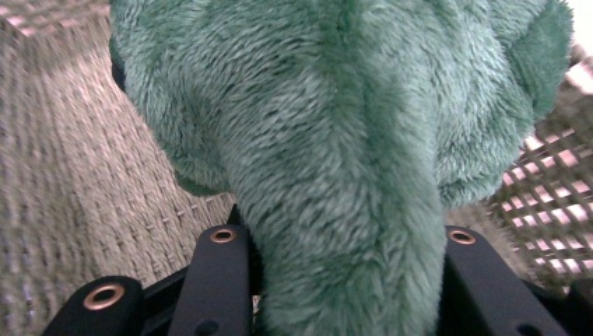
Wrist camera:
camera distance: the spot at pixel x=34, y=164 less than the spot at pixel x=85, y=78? yes
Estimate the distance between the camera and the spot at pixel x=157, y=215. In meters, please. 0.207 m
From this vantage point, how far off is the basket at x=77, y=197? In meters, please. 0.209 m
